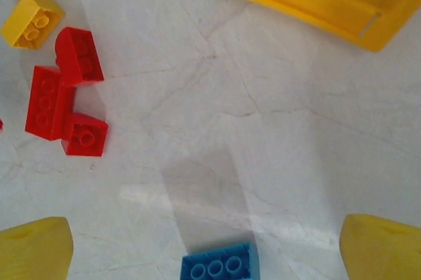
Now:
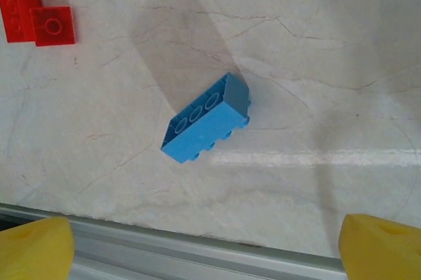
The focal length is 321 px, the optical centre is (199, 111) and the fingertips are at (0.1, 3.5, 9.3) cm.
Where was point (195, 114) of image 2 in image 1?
[214, 268]
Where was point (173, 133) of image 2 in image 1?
[190, 276]
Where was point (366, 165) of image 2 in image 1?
out of view
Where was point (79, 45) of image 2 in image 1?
[103, 157]
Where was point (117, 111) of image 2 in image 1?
[123, 225]
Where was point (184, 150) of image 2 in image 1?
out of view
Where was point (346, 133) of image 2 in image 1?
out of view
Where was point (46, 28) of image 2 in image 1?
[79, 139]
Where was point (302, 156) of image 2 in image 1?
out of view
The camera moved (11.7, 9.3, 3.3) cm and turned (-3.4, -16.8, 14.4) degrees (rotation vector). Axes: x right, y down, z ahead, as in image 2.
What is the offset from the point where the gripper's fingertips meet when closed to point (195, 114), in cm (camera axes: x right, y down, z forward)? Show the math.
In image 1: (214, 268)
Lens distortion: small
Corrected for the turn = (214, 268) rotated by (3.4, 16.8, -14.4) degrees = (349, 235)
Shift in x = 349 - 195 = 154 px
Pixels from centre = 349 - 199 = 150 px
Depth = (focal length * move right - pixels from centre * move ahead) / shift = (321 * 11.7 - 150 * 3.3) / 154 = (3755.7 - 495) / 154 = 3260.7 / 154 = 21.2 cm
Right of the camera = (x - centre x) * depth / focal length = (195 - 199) * 21.2 / 321 = -0.3 cm
Down from the camera = (y - centre y) * depth / focal length = (114 - 111) * 21.2 / 321 = 0.2 cm
Offset = (right, down, depth) - fingertips = (-0.3, 0.2, 21.2) - (0.1, 3.5, 9.3) = (-0.4, -3.3, 11.9) cm
Between the fingers? no
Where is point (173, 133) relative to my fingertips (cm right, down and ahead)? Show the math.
In image 1: (190, 276)
Lens distortion: small
Corrected for the turn = (190, 276) rotated by (3.4, 16.8, -14.4) degrees = (325, 246)
Shift in x = 325 - 173 = 152 px
Pixels from centre = 325 - 199 = 126 px
Depth = (focal length * move right - pixels from centre * move ahead) / shift = (321 * 11.7 - 126 * 3.3) / 152 = (3755.7 - 415.8) / 152 = 3339.9 / 152 = 22.0 cm
Right of the camera = (x - centre x) * depth / focal length = (173 - 199) * 22.0 / 321 = -1.8 cm
Down from the camera = (y - centre y) * depth / focal length = (133 - 111) * 22.0 / 321 = 1.5 cm
Offset = (right, down, depth) - fingertips = (-1.8, 1.5, 22.0) - (0.1, 3.5, 9.3) = (-1.9, -2.0, 12.7) cm
Between the fingers? no
